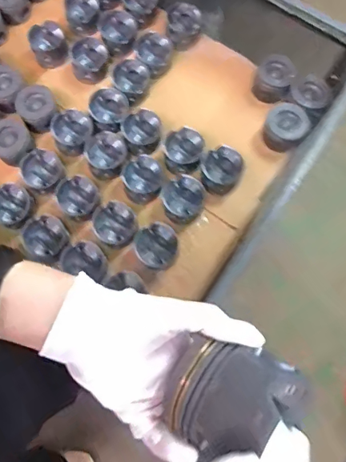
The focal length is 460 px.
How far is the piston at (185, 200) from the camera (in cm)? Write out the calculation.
Edge pixels: (182, 175), (182, 225)
Actual size ≈ 11.1 cm
Size in the image = 225 - 175 = 50 px
Depth = focal length * actual size / size in the image = 460 * 11.1 / 50 = 102.1 cm
